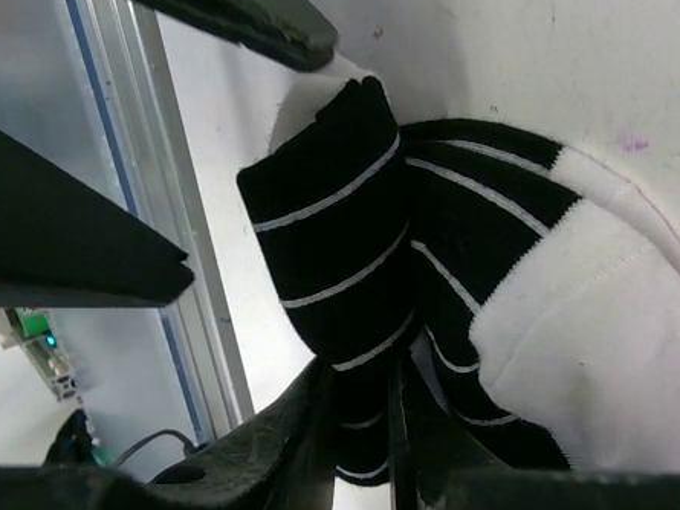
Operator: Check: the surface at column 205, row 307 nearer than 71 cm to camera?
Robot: Yes
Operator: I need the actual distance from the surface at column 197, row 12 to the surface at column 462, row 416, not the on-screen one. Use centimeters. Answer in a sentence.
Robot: The vector from the surface at column 197, row 12 to the surface at column 462, row 416 has a length of 8.6 cm.
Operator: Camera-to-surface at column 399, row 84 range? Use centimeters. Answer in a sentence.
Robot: From the lens, the surface at column 399, row 84 is about 13.7 cm away.
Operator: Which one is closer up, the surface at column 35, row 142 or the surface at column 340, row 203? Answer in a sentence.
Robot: Between the surface at column 340, row 203 and the surface at column 35, row 142, the nearer to the camera turns out to be the surface at column 340, row 203.
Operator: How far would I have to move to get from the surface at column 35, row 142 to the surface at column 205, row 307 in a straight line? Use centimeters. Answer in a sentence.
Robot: The estimated distance from the surface at column 205, row 307 to the surface at column 35, row 142 is 24.8 cm.
